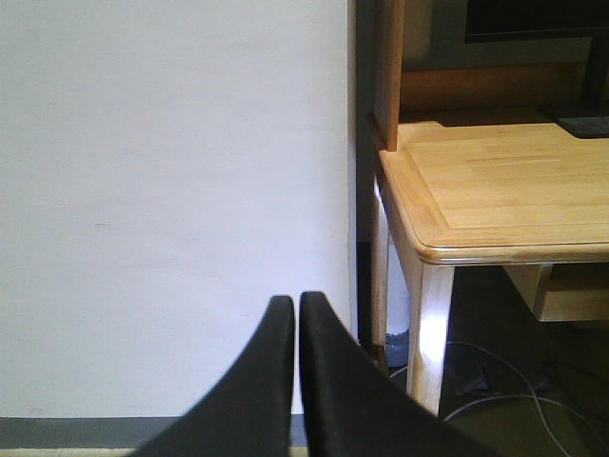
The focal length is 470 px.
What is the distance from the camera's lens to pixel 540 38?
0.753 meters

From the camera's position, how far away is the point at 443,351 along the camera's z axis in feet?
2.008

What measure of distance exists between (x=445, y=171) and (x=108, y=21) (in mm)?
537

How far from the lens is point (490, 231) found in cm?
53.6

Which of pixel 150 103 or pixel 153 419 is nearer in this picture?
pixel 150 103

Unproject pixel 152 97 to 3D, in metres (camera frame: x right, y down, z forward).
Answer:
(-0.223, -0.175, 0.746)

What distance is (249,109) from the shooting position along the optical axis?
29.42 inches

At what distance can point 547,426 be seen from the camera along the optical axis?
1137 mm

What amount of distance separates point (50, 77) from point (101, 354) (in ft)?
1.895

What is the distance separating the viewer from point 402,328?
4.097 ft

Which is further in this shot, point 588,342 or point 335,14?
point 588,342

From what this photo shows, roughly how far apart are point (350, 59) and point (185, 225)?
1.323 ft

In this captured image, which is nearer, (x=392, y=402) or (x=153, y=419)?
(x=392, y=402)

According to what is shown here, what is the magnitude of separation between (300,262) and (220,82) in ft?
1.156

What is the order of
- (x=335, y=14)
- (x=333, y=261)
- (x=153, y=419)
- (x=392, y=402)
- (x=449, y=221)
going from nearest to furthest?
(x=392, y=402) → (x=449, y=221) → (x=335, y=14) → (x=333, y=261) → (x=153, y=419)

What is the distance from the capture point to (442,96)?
94.2 centimetres

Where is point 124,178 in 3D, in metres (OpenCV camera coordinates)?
(-0.292, -0.052, 0.812)

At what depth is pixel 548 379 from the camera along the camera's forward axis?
4.102ft

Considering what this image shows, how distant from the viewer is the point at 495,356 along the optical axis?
1.327 meters

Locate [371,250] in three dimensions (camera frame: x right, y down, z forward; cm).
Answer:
(17.8, 9.7, 108.9)

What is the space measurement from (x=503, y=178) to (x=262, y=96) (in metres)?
0.372

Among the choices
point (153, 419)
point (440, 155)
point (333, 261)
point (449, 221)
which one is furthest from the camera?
point (153, 419)

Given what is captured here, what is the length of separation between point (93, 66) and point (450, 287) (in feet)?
1.979
